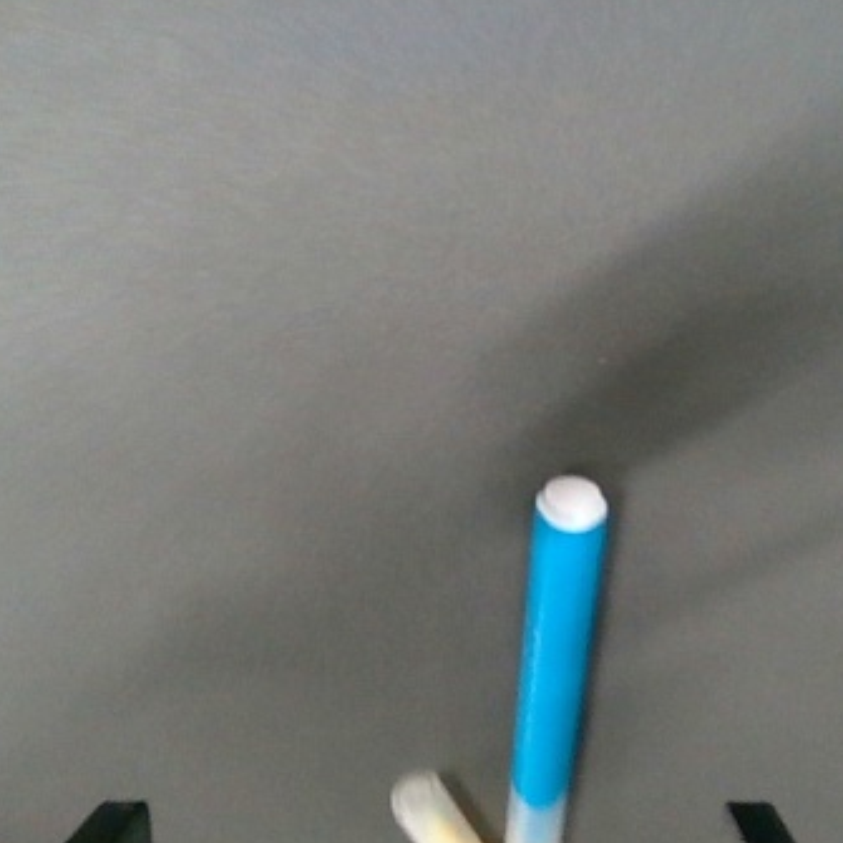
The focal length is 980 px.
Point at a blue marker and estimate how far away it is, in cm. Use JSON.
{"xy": [567, 527], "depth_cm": 20.4}
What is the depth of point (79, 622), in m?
0.251
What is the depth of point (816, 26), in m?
0.159
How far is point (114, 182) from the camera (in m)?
0.187
